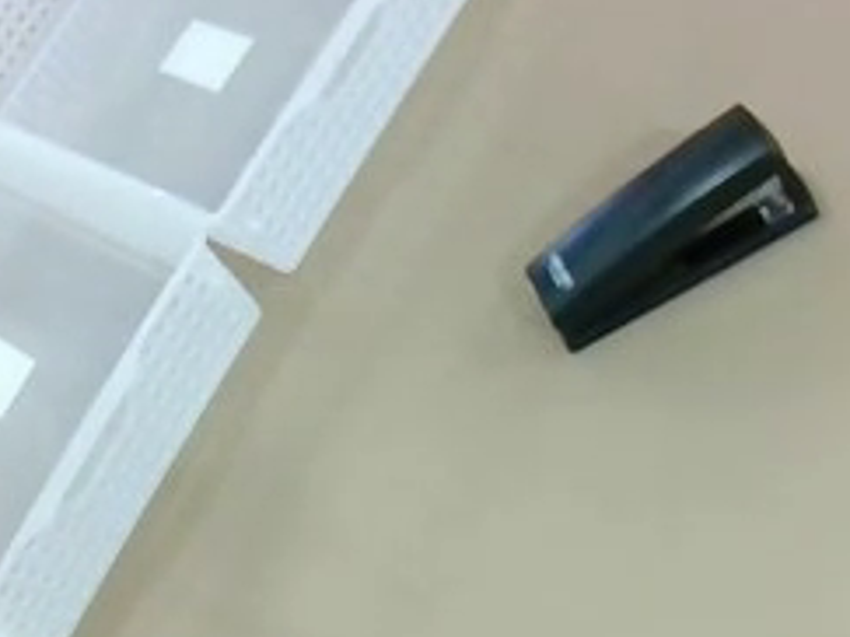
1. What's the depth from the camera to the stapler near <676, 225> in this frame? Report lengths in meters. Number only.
0.479
